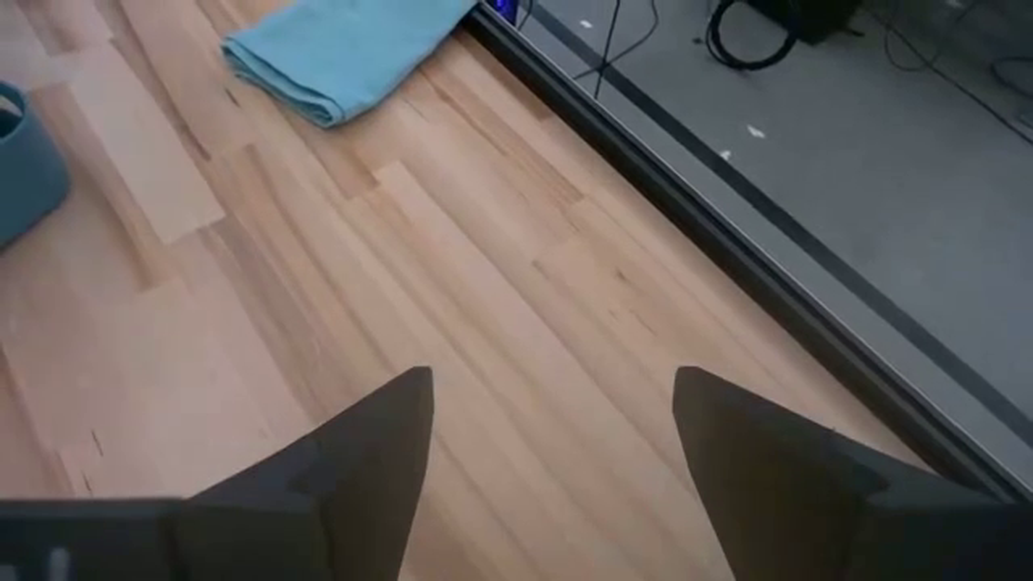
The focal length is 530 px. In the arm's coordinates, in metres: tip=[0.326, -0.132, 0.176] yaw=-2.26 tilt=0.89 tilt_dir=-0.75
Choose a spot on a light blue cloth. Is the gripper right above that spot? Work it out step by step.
Light blue cloth: pixel (331, 50)
Where the gripper would land: (500, 514)
Gap right in the picture ≈ -0.141 m
Gap up in the picture ≈ 0.331 m
Picture right, in the arm's axes = (cos(yaw), sin(yaw)) = (cos(-2.26), sin(-2.26)) = (-0.636, -0.772)
Picture up, in the arm's axes = (-sin(yaw), cos(yaw)) = (0.772, -0.636)
Move = gap right × picture right + gap up × picture up = -0.141 × (-0.636, -0.772) + 0.331 × (0.772, -0.636) = (0.345, -0.102) m
Goal = tip + move = (0.326, -0.132) + (0.345, -0.102) = (0.671, -0.234) m
Distance to move = √(0.345² + (-0.102)²) = 0.360 m
Lined up (within 0.02 m)? 0.360 ≥ 0.02, so no
